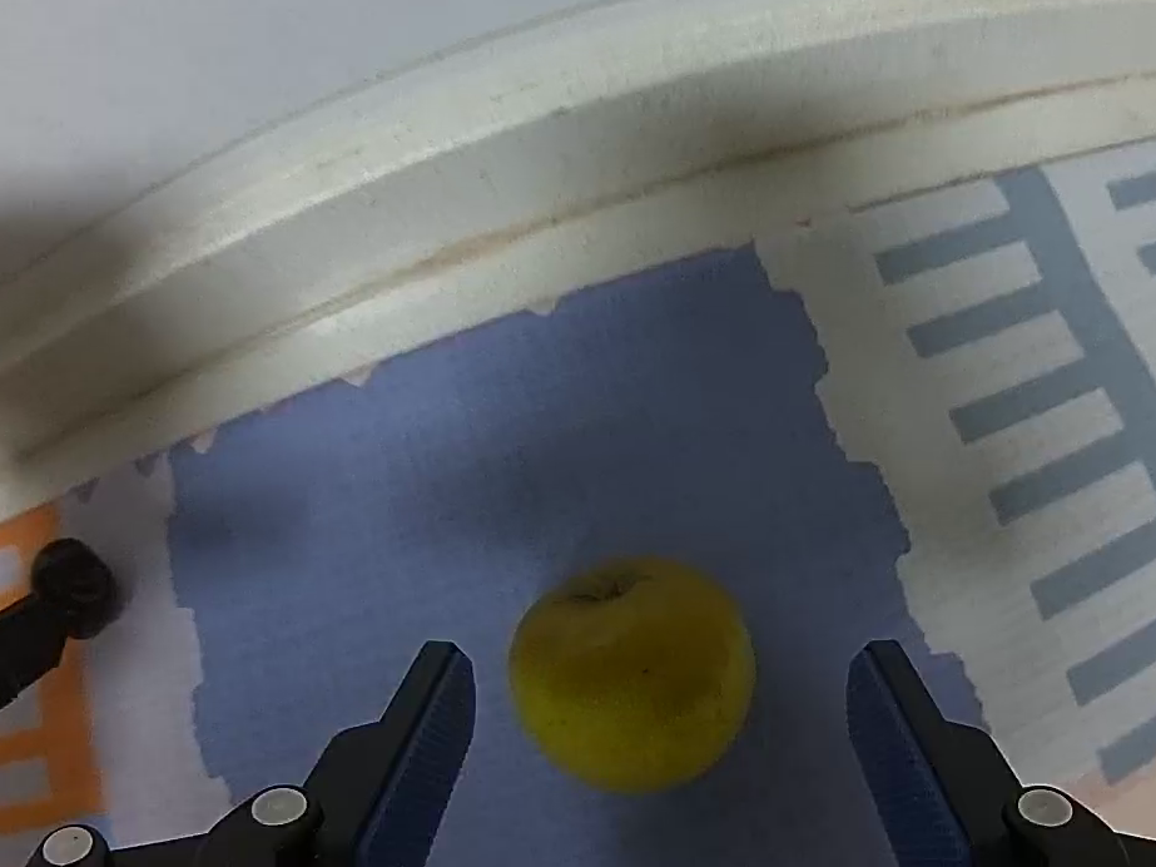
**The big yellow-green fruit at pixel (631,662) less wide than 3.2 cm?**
No

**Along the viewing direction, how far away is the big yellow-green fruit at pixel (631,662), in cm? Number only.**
13.1

